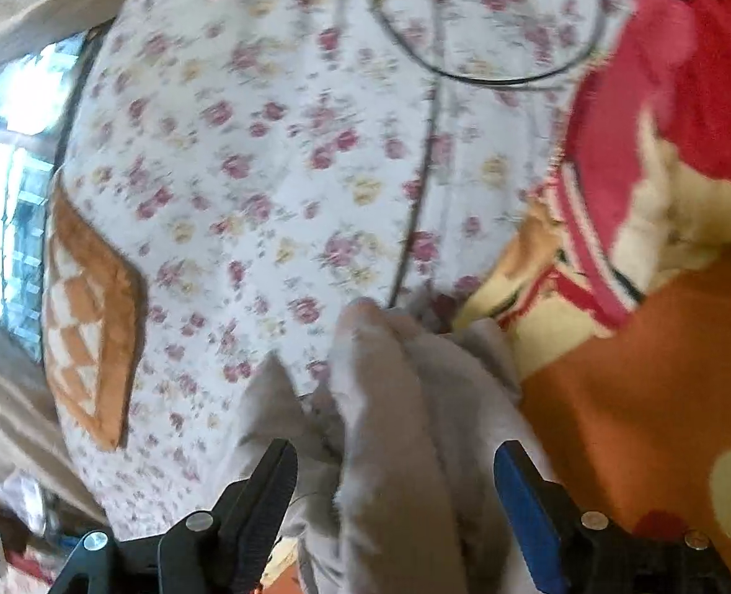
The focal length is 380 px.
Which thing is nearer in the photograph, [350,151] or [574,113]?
[574,113]

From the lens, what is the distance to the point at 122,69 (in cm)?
31.2

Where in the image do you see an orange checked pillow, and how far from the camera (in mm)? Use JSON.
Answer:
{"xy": [87, 319], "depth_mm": 430}

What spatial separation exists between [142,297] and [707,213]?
20.45 inches

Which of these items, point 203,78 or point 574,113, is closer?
point 574,113

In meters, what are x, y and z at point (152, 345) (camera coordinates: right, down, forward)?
(-0.285, 0.056, 0.449)

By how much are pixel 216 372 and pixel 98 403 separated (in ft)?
0.921

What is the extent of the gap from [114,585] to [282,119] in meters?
0.364

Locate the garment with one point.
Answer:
(403, 480)

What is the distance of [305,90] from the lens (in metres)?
0.318

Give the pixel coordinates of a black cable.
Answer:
[487,82]

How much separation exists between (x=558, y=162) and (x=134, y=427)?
2.154 feet

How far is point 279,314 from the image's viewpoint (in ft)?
1.185

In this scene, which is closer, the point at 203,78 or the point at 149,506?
the point at 203,78

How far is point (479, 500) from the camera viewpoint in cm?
15.0

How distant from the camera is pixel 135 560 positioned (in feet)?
0.187

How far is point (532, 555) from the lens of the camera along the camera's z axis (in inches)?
2.70

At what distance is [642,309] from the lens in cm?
15.0

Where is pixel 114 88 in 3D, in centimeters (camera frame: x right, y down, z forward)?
(-29.0, -24.9, 32.1)

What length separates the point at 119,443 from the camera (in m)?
0.545
